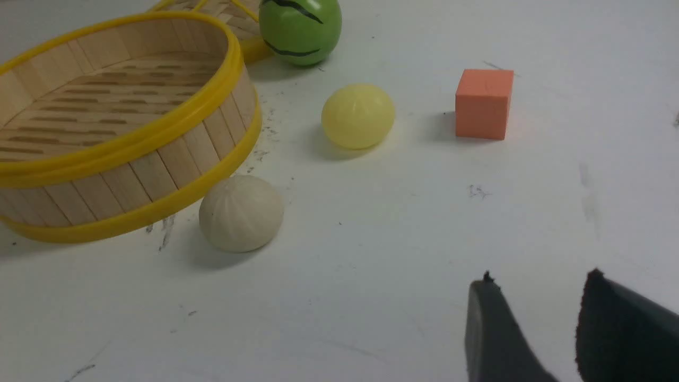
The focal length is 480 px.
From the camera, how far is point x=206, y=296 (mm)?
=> 290 mm.
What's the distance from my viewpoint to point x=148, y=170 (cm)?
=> 31.8 cm.
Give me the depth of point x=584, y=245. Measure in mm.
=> 269 mm.
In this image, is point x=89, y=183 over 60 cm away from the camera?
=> No.
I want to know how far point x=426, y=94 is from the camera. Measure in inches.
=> 15.6 in.
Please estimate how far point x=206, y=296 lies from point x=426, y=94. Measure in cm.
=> 23.4 cm.
